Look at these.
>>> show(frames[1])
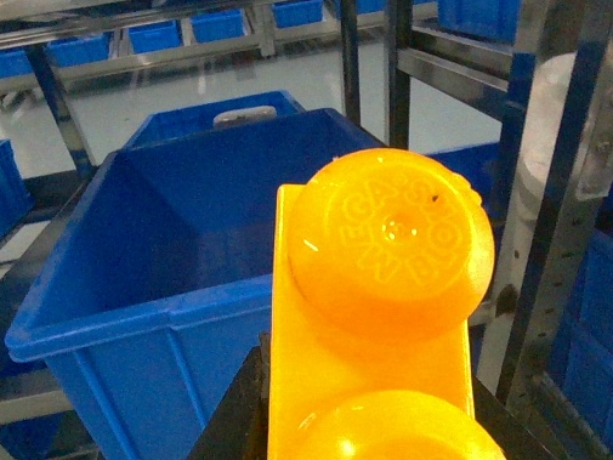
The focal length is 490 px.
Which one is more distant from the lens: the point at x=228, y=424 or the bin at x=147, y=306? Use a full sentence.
In this photo, of the point at x=228, y=424 and the bin at x=147, y=306, the more distant one is the bin at x=147, y=306.
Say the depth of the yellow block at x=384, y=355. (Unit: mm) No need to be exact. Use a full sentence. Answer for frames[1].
The estimated depth of the yellow block at x=384, y=355 from the camera is 68 mm.
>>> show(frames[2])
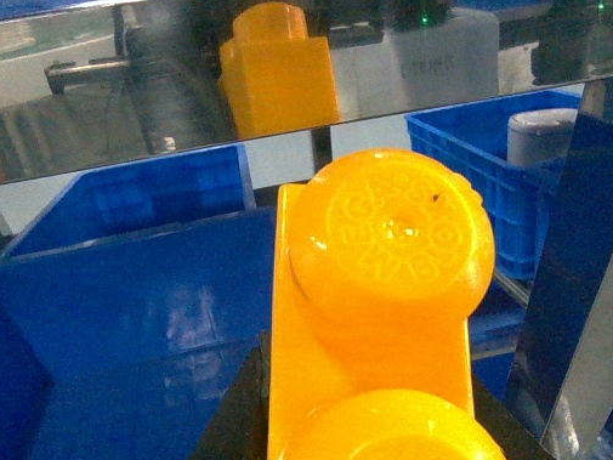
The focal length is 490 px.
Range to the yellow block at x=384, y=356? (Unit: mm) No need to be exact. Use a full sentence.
The depth at the yellow block at x=384, y=356 is 68 mm.
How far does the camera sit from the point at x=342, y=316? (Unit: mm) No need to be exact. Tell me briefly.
The point at x=342, y=316 sits 65 mm from the camera.
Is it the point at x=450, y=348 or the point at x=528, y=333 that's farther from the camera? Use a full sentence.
Of the point at x=450, y=348 and the point at x=528, y=333, the one farther from the camera is the point at x=528, y=333.
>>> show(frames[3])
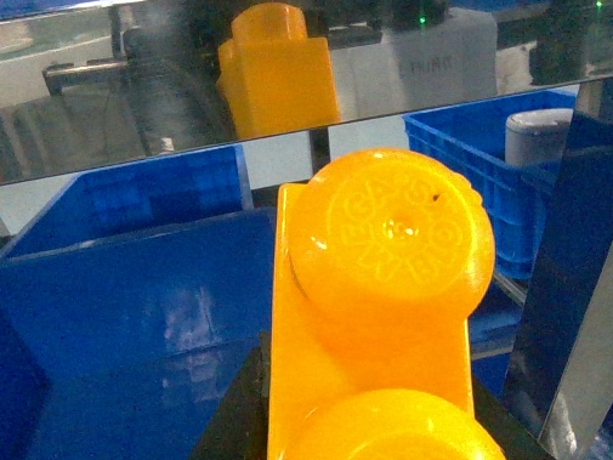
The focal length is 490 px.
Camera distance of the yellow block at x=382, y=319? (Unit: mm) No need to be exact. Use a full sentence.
The yellow block at x=382, y=319 appears at a camera distance of 63 mm.
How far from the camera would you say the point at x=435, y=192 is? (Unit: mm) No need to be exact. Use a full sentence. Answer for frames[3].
Measured from the camera, the point at x=435, y=192 is 67 mm away.
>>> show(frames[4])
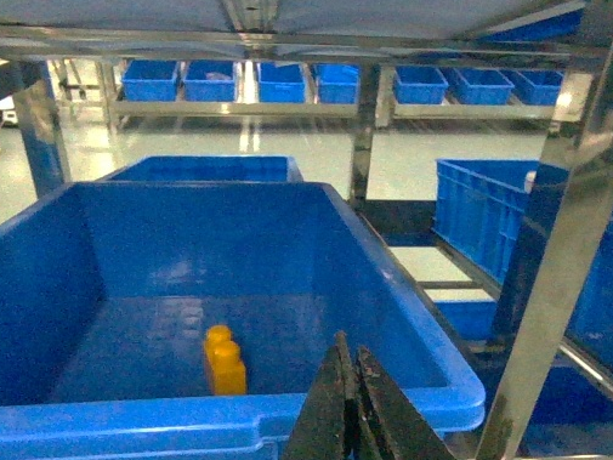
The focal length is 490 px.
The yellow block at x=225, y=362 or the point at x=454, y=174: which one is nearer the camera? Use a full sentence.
Of the yellow block at x=225, y=362 and the point at x=454, y=174, nearest the camera position is the yellow block at x=225, y=362.
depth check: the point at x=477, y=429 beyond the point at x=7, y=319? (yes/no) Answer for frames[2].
no
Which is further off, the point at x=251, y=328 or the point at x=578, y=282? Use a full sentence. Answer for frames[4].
Of the point at x=251, y=328 and the point at x=578, y=282, the one with the larger depth is the point at x=251, y=328.
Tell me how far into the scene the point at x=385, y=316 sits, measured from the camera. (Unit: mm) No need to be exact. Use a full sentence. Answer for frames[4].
The camera is separated from the point at x=385, y=316 by 360 mm.
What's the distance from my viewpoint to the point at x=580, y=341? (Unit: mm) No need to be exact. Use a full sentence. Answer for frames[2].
From where the picture was taken, the point at x=580, y=341 is about 207 mm away.
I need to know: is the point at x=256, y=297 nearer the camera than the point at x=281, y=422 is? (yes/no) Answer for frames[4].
no
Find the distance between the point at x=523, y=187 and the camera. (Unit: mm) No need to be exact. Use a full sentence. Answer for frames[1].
From the lens, the point at x=523, y=187 is about 595 mm away.
